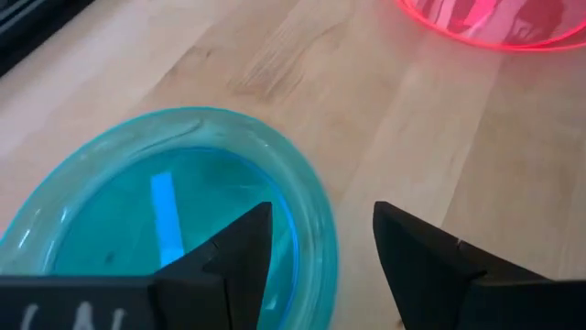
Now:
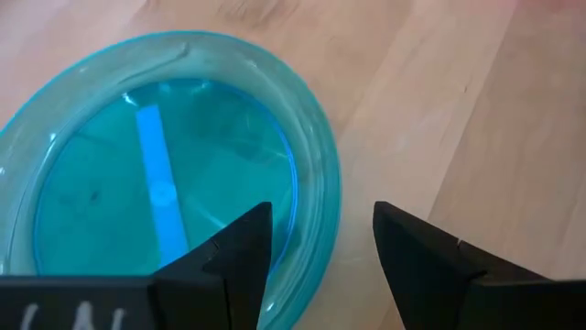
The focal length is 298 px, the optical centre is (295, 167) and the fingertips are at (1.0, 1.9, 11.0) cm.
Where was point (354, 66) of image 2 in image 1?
[349, 138]
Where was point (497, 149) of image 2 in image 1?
[483, 217]
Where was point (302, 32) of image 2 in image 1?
[302, 107]
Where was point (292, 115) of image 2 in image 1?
[293, 185]
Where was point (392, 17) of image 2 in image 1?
[383, 93]
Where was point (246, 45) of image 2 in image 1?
[251, 120]
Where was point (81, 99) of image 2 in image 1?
[97, 170]
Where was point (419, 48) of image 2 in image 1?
[409, 121]
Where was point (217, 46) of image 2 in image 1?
[226, 120]
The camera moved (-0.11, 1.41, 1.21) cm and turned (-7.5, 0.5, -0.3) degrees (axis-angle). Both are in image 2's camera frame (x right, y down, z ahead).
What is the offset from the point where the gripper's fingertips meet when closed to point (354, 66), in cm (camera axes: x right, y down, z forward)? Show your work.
Same point in image 1: (349, 138)
Lens distortion: small
With the camera's turn undone = (349, 138) rotated by (7.5, -0.5, 0.3) degrees = (348, 98)
Parallax in y = 98 - 66 = 32 px
Pixels from centre = 98 - 167 = -69 px
Depth = (focal length * move down - pixels from centre * move ahead) / parallax = (298 * 1.41 - (-69) * 1.21) / 32 = (420.18 - (-83.49)) / 32 = 503.67 / 32 = 15.7 cm
Right of the camera = (x - centre x) * depth / focal length = (354 - 295) * 15.7 / 298 = 3.1 cm
Down from the camera = (y - centre y) * depth / focal length = (66 - 167) * 15.7 / 298 = -5.3 cm
From the fingertips = (right, down, depth) - fingertips = (3.1, -5.3, 15.7) - (1.0, 1.9, 11.0) = (2.1, -7.2, 4.7) cm
Between the fingers? no
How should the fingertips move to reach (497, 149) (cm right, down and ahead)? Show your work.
Same point in image 1: (483, 217)
Lens distortion: small
With the camera's turn undone = (483, 217) rotated by (7.5, -0.5, 0.3) degrees = (477, 178)
Parallax in y = 178 - 149 = 29 px
Pixels from centre = 178 - 167 = 11 px
Depth = (focal length * move down - pixels from centre * move ahead) / parallax = (298 * 1.41 - 11 * 1.21) / 29 = (420.18 - 13.31) / 29 = 406.87 / 29 = 14.0 cm
Right of the camera = (x - centre x) * depth / focal length = (497 - 295) * 14.0 / 298 = 9.5 cm
Down from the camera = (y - centre y) * depth / focal length = (149 - 167) * 14.0 / 298 = -0.8 cm
From the fingertips = (right, down, depth) - fingertips = (9.5, -0.8, 14.0) - (1.0, 1.9, 11.0) = (8.5, -2.7, 3.0) cm
Between the fingers? no
